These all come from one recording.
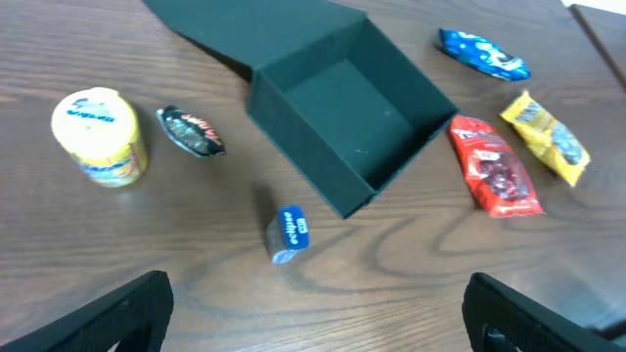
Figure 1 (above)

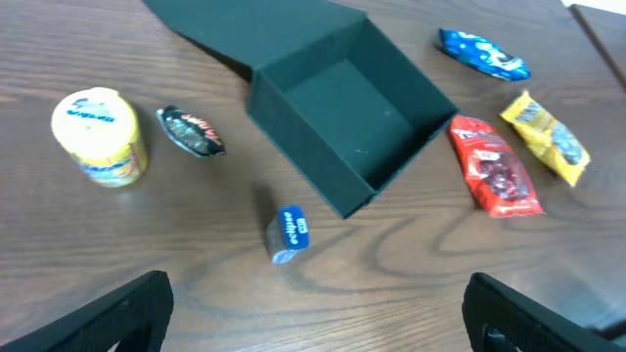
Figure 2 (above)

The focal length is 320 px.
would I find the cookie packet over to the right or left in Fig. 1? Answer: right
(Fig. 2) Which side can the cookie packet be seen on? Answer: right
